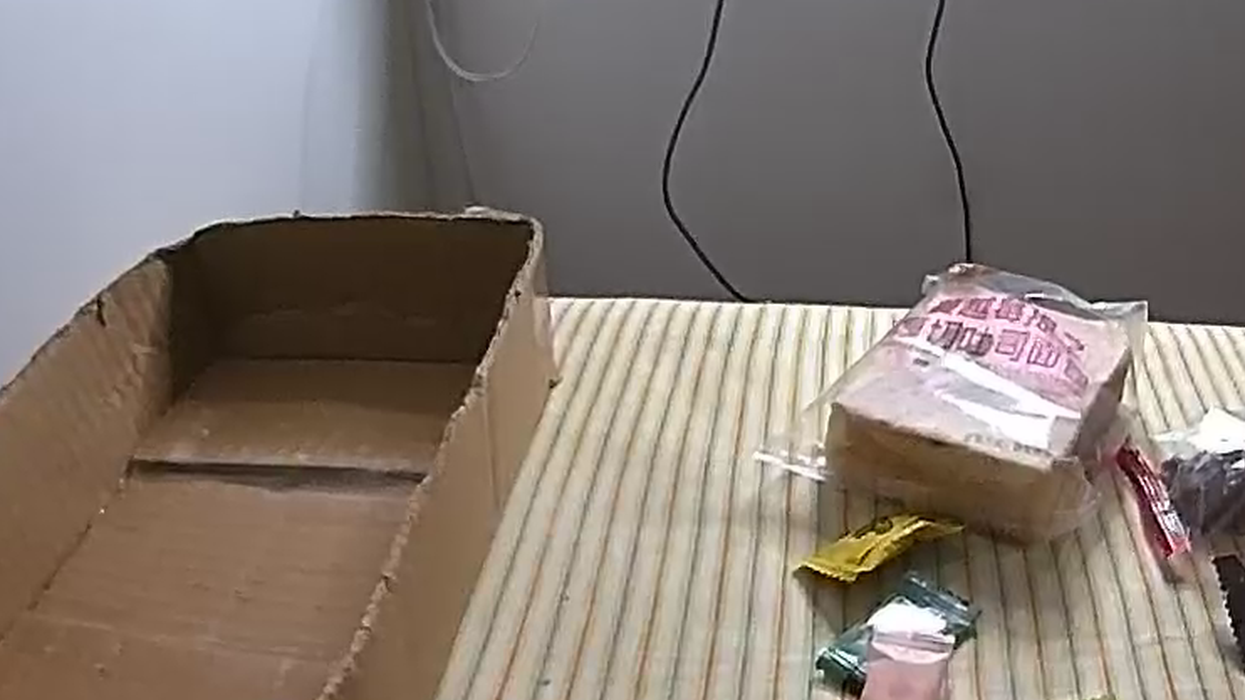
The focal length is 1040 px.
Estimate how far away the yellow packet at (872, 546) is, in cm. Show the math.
Real size ~ 3.9 cm
Endpoints: (815, 573), (934, 518)
Size in pixels = sqrt((934 - 815)**2 + (573 - 518)**2) = 131 px
Distance from the camera = focal length * real size / size in pixels = 1040 * 3.9 / 131 = 31.0 cm
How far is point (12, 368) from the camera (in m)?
0.33
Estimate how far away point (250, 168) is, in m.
0.50
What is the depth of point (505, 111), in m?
0.69
